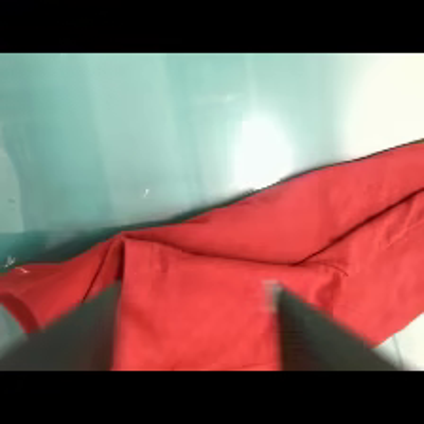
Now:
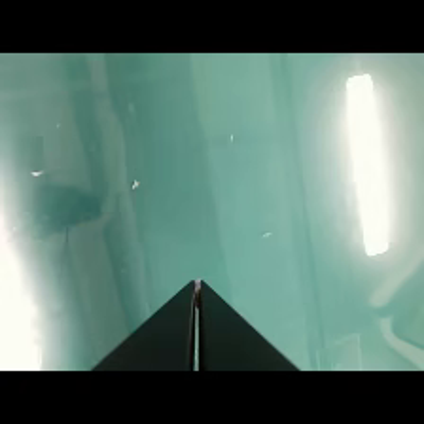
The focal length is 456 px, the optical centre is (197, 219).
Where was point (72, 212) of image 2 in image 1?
out of view
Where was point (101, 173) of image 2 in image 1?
out of view
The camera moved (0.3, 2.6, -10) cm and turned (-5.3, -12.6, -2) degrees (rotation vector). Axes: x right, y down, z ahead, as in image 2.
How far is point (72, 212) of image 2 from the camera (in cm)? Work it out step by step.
Match in image 1: out of view, so can't triangulate
Depth ≈ 36.1 cm
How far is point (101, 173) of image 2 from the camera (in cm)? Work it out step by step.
Match in image 1: out of view, so can't triangulate
Depth ≈ 36.3 cm
